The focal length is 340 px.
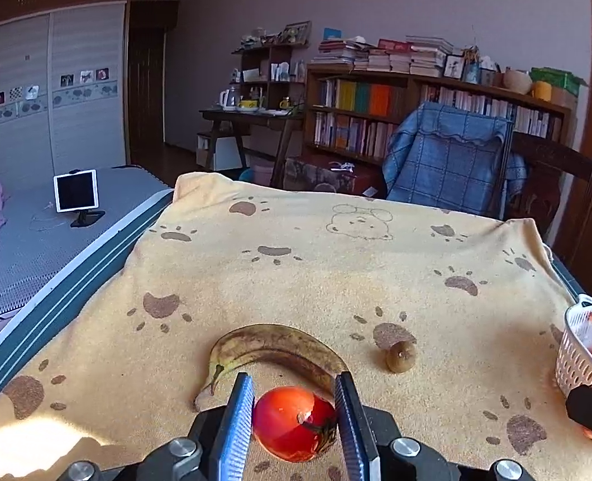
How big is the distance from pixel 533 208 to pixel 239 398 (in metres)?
1.402

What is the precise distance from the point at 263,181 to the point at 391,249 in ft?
7.196

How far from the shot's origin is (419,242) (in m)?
0.493

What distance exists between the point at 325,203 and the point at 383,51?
1513mm

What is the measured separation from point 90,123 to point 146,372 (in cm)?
370.9

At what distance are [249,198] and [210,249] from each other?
16.8 cm

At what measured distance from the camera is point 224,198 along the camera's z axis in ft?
1.894

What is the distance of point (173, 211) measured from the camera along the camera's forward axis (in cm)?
53.1

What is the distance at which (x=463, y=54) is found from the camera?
1.353 metres

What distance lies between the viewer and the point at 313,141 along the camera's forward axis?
2298 mm

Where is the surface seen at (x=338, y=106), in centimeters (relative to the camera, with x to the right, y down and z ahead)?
(26.8, -87.5, 210.5)

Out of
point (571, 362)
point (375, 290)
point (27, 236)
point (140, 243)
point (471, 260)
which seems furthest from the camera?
point (27, 236)

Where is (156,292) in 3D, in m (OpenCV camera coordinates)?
(-0.151, 0.053, 0.347)

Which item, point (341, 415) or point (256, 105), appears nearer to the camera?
point (341, 415)

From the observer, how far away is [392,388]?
0.845 feet

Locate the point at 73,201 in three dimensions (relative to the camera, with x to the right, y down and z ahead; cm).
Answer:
(-97.7, -21.0, 129.3)

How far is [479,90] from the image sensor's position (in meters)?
1.328

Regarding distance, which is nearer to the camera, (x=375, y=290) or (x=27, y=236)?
(x=375, y=290)

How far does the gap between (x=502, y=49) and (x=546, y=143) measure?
62.5 centimetres

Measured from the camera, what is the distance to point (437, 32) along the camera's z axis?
1546mm

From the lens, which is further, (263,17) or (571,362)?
(263,17)

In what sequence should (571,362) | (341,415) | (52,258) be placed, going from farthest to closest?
(52,258) > (571,362) > (341,415)

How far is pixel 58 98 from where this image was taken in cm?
270.1
